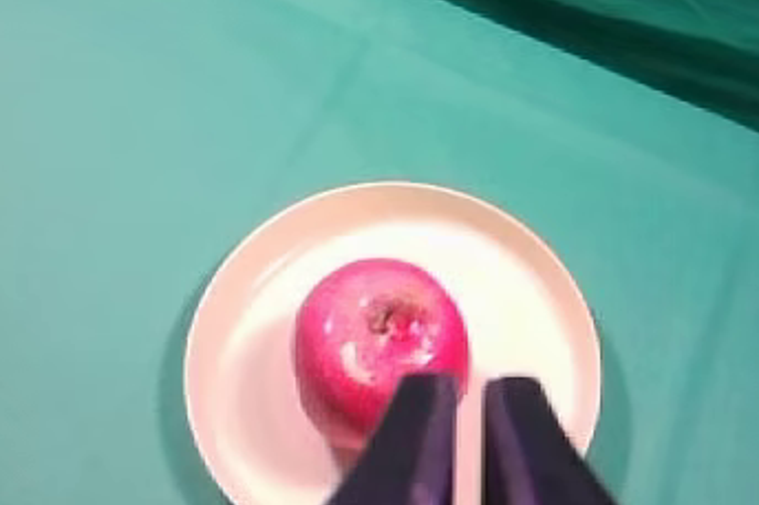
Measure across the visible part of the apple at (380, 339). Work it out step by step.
Actual size ≈ 6.6 cm
Edges: (300, 388), (451, 296)
Size in pixels = √((451 − 300)² + (388 − 296)²) = 177 px
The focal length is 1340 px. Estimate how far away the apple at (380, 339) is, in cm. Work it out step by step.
Distance from the camera = focal length × actual size ÷ size in pixels = 1340 × 6.6 ÷ 177 = 50.0 cm
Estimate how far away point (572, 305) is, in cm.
55.6
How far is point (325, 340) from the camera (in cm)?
49.0
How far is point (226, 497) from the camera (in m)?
0.512
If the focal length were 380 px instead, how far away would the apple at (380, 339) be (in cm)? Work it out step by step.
Distance from the camera = focal length × actual size ÷ size in pixels = 380 × 6.6 ÷ 177 = 14.2 cm
